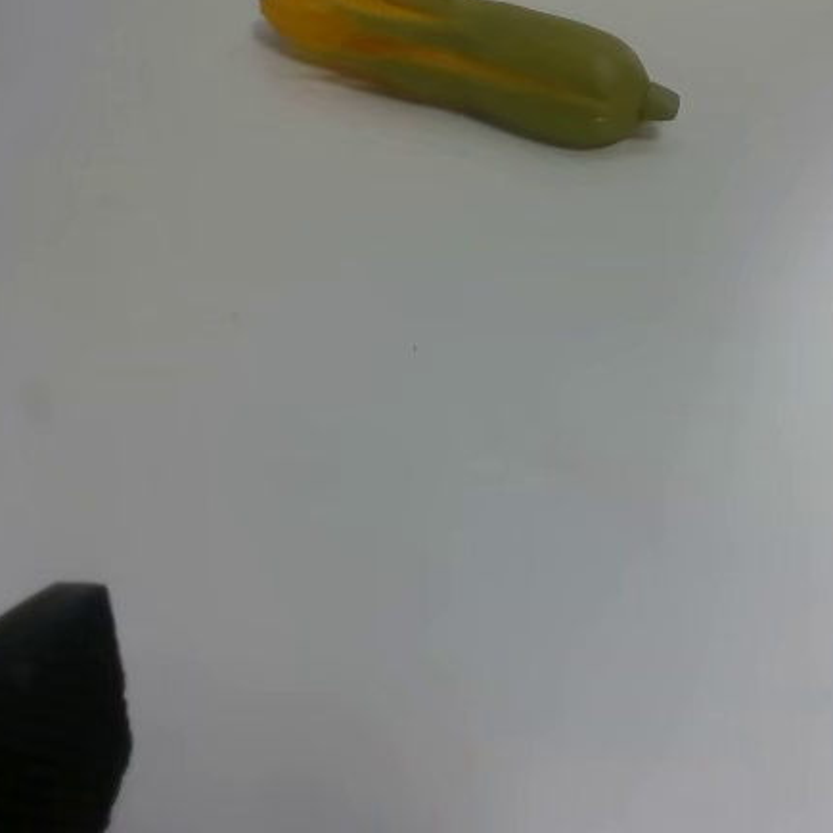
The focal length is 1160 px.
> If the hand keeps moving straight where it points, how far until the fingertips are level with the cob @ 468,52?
Roughly 44 cm
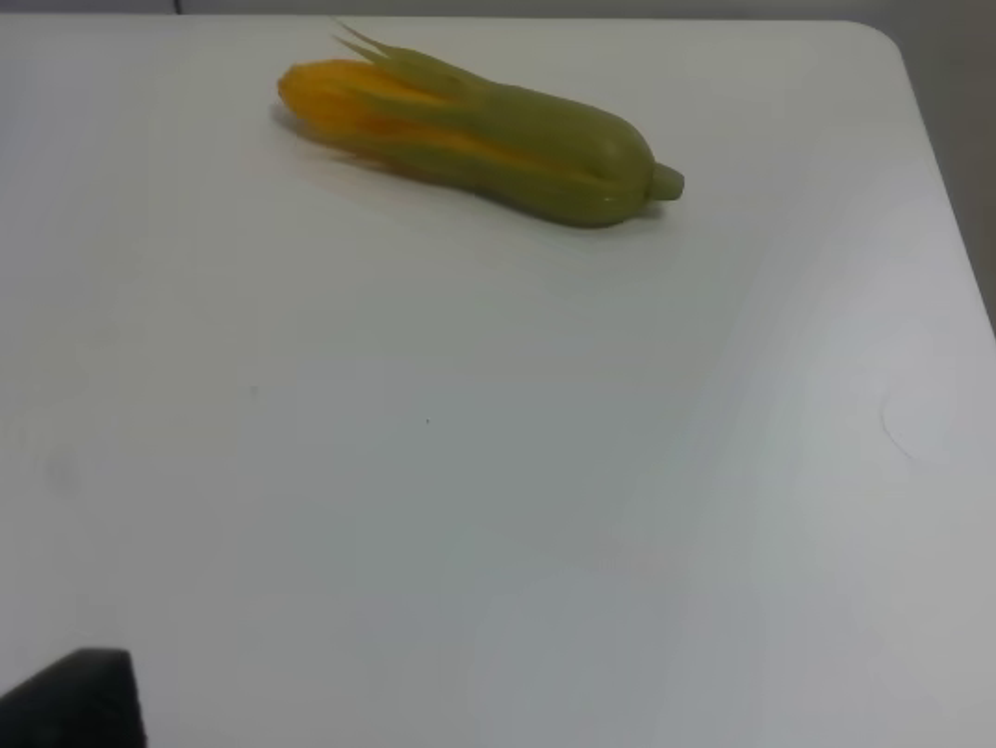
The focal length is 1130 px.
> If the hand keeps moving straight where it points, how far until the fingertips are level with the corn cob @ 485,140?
Roughly 44 cm
